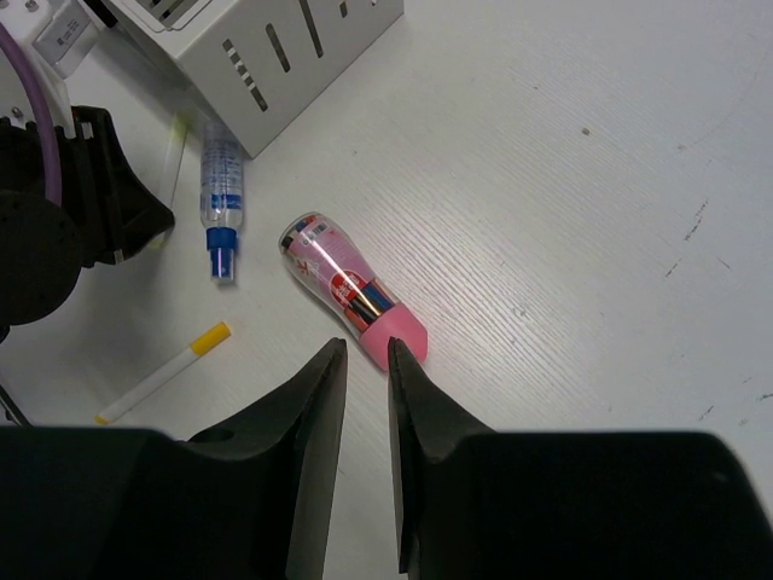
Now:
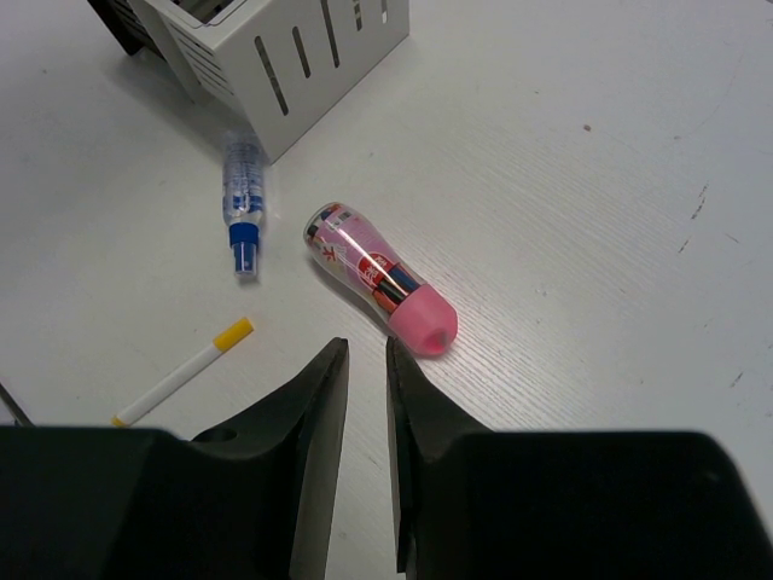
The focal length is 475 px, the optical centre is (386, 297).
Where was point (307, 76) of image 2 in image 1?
[286, 70]
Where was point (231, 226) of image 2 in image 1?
[208, 229]
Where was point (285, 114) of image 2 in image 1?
[264, 110]
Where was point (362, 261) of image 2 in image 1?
[336, 278]
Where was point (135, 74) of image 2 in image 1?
[114, 49]
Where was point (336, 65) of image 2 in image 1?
[319, 55]
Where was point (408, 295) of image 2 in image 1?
[380, 315]
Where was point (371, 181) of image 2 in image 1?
[353, 182]
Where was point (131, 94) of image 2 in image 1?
[109, 73]
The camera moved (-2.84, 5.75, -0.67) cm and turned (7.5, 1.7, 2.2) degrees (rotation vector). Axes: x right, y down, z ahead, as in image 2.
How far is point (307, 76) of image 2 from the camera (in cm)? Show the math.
Same point in image 1: (286, 70)
Lens distortion: small
With the camera's turn undone = (286, 70) rotated by (-7.5, -1.7, -2.2) degrees = (270, 145)
Shift in y = 145 - 76 = 69 px
Pixels from centre = 145 - 297 = -152 px
Depth = (focal length * move down - pixels from centre * move ahead) / shift = (475 * 5.75 - (-152) * (-0.67)) / 69 = (2731.25 - 101.84) / 69 = 2629.41 / 69 = 38.1 cm
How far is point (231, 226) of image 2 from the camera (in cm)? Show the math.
Same point in image 1: (208, 229)
Lens distortion: small
With the camera's turn undone = (208, 229) rotated by (-7.5, -1.7, -2.2) degrees = (192, 298)
Shift in y = 298 - 226 = 72 px
Pixels from centre = 298 - 297 = 1 px
Depth = (focal length * move down - pixels from centre * move ahead) / shift = (475 * 5.75 - 1 * (-0.67)) / 72 = (2731.25 - (-0.67)) / 72 = 2731.92 / 72 = 37.9 cm
